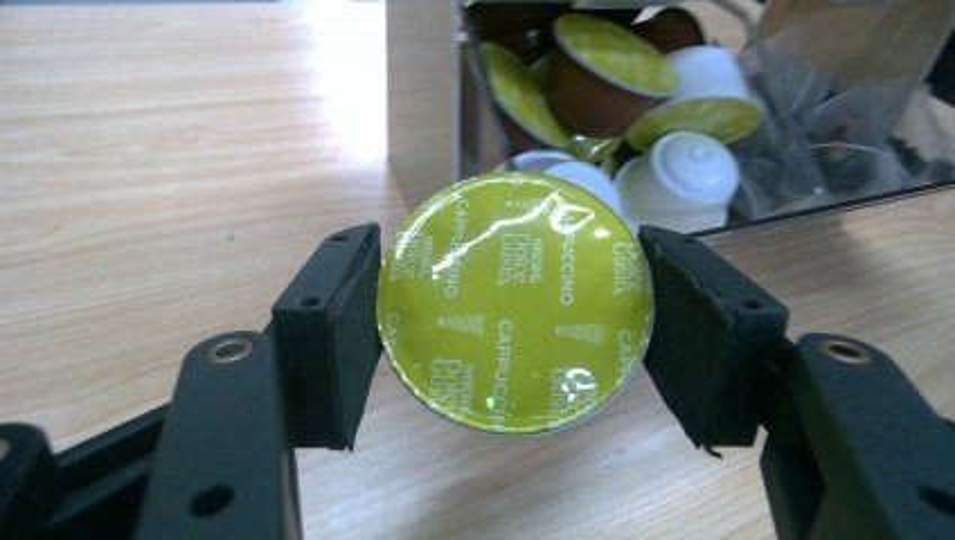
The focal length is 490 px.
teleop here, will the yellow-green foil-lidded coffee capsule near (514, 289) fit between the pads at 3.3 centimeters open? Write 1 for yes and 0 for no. 0
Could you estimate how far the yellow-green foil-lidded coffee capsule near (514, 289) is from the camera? Approximately 3.4 inches
